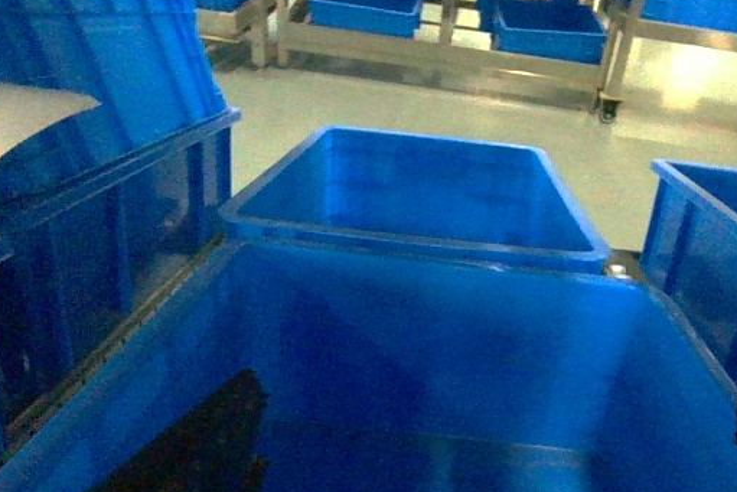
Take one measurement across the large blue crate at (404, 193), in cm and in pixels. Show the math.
Real span: about 31.8 cm
Endpoints: (257, 179), (582, 211)
Span in the image = sqrt((582 - 257)^2 + (211 - 179)^2) = 327 px
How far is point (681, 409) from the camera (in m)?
0.348
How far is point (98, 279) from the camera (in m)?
0.527
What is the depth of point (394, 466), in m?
0.448
